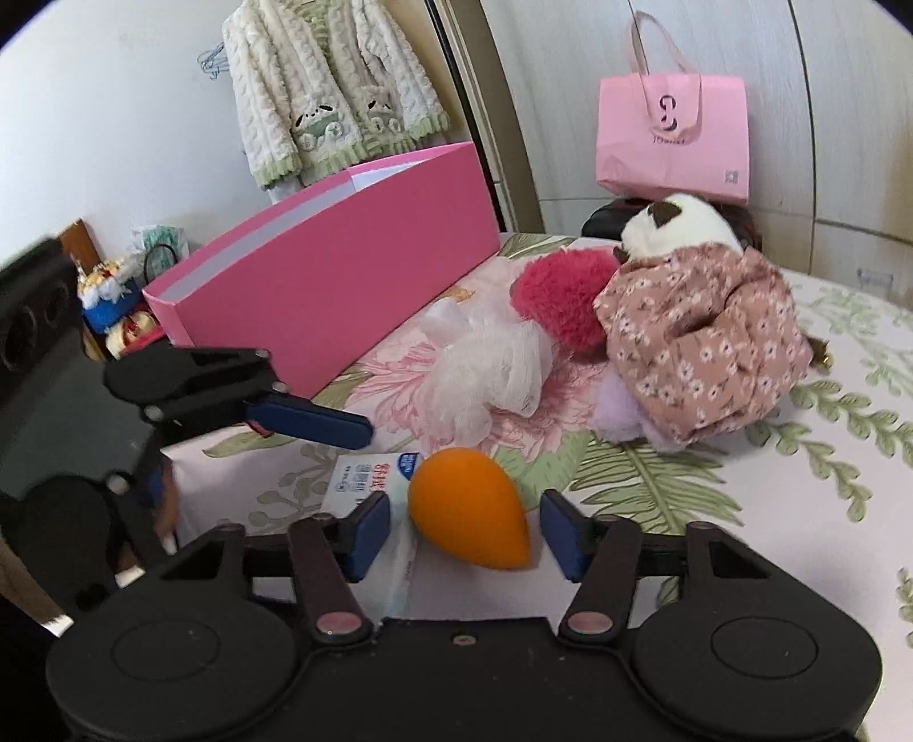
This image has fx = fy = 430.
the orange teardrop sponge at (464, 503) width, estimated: 4 centimetres
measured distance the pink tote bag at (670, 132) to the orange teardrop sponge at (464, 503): 82 centimetres
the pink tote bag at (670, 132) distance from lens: 61 centimetres
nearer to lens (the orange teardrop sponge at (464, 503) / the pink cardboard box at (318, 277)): The orange teardrop sponge
